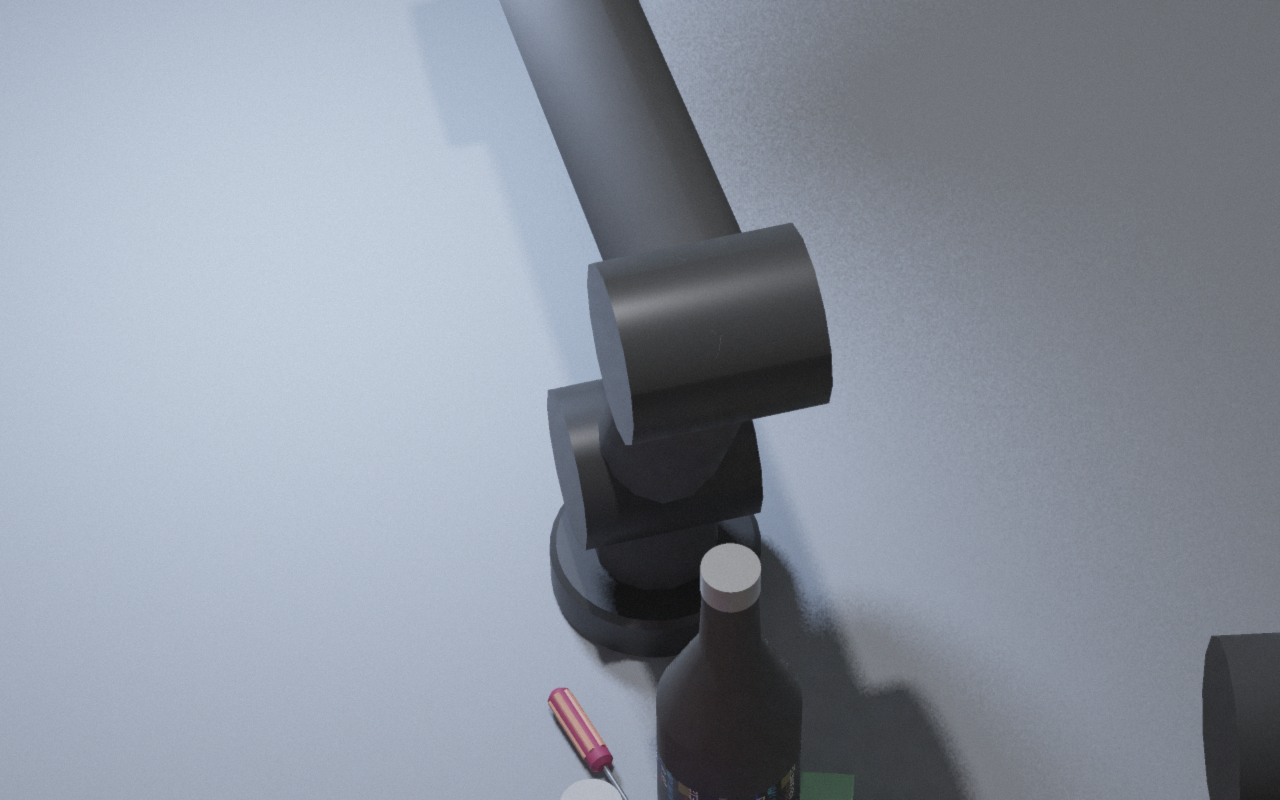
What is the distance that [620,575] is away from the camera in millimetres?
2267

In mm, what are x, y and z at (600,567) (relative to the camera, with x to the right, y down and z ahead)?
(-23, 97, 2278)

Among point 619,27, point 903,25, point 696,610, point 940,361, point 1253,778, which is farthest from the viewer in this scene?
point 903,25

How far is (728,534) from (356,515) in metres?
0.228

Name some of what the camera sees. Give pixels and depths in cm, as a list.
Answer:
- bottle (729, 697): 199.6 cm

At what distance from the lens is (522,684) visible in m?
2.270

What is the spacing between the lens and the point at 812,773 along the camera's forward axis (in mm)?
2211

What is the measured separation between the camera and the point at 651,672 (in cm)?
227.4

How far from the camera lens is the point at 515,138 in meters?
2.536

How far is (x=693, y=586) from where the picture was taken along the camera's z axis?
89.34 inches

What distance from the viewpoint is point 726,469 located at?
7.174ft

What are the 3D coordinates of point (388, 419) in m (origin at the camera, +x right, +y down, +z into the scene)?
(-0.153, 0.012, 2.393)

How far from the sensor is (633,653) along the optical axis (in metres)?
2.275

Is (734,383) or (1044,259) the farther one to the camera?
(1044,259)

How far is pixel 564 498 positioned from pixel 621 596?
67 mm

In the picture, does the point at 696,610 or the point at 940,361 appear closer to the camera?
the point at 696,610

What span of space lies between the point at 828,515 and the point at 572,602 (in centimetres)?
17.4

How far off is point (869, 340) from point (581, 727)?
1.127ft
